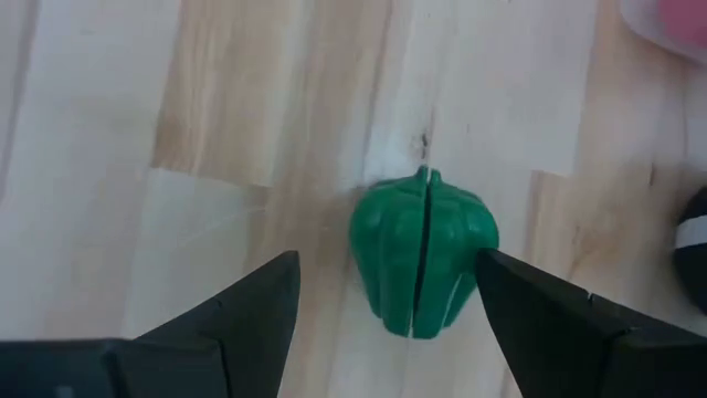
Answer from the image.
> Need depth of the green pepper from the camera.
a. 178 millimeters b. 280 millimeters c. 114 millimeters
c.
> how wide the green pepper is?
a. 48 millimeters b. 22 millimeters
a.
